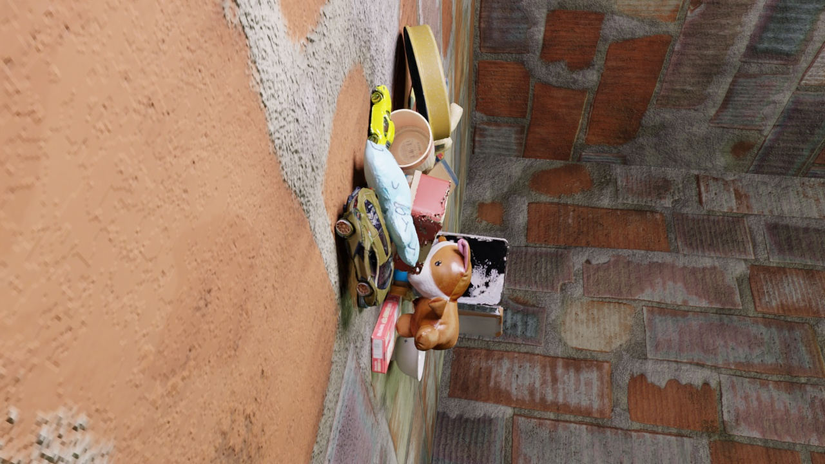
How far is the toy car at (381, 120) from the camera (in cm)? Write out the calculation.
Edge pixels: (384, 85), (381, 145)
Physical size ≈ 8.4 cm
Apparent size = √((384 - 381)² + (145 - 85)²) = 60 px
Focal length ≈ 590 px
Distance = focal length · physical size / apparent size = 590 · 8.4 / 60 = 82.6 cm
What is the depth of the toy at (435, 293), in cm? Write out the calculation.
Edge pixels: (444, 236), (419, 350)
Physical size ≈ 20.2 cm
Apparent size = √((444 - 419)² + (350 - 236)²) = 117 px
Distance = focal length · physical size / apparent size = 590 · 20.2 / 117 = 101.9 cm
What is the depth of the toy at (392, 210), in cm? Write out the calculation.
Edge pixels: (366, 141), (417, 261)
Physical size ≈ 17.0 cm
Apparent size = √((417 - 366)² + (261 - 141)²) = 130 px
Distance = focal length · physical size / apparent size = 590 · 17.0 / 130 = 77.2 cm
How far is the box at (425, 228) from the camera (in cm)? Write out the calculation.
Edge pixels: (431, 175), (410, 271)
Physical size ≈ 15.1 cm
Apparent size = √((431 - 410)² + (271 - 175)²) = 98 px
Distance = focal length · physical size / apparent size = 590 · 15.1 / 98 = 90.9 cm
